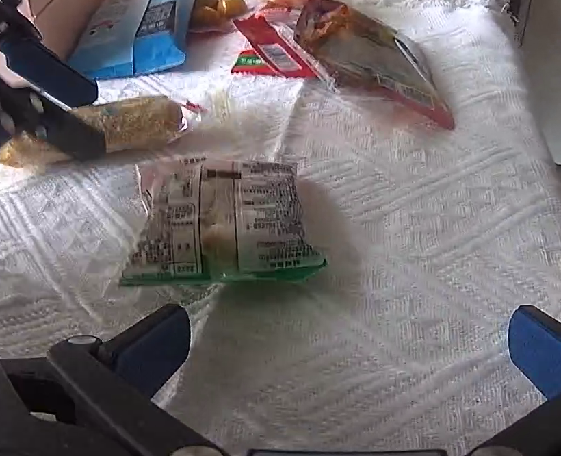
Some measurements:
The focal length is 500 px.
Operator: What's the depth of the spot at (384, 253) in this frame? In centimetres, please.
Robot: 19.7 cm
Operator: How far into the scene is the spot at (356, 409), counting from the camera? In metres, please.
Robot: 0.147 m
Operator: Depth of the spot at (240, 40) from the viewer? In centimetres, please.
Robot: 35.7 cm
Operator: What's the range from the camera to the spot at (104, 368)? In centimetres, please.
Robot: 8.5 cm
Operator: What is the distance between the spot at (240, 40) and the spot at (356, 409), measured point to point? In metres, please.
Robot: 0.289 m
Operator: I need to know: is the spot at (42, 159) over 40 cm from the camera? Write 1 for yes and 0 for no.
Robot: 0
